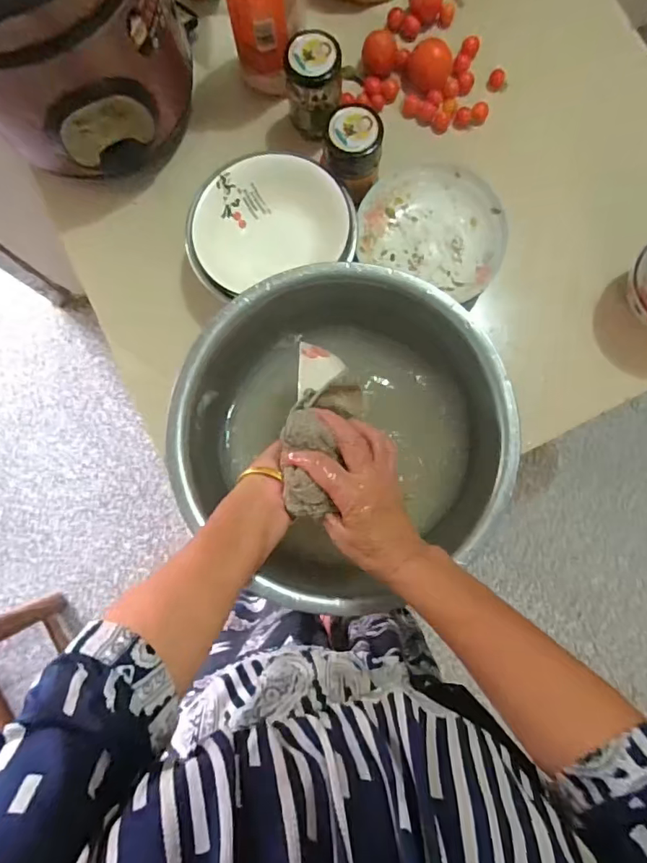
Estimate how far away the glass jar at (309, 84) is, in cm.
57.4
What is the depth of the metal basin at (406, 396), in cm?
53.5
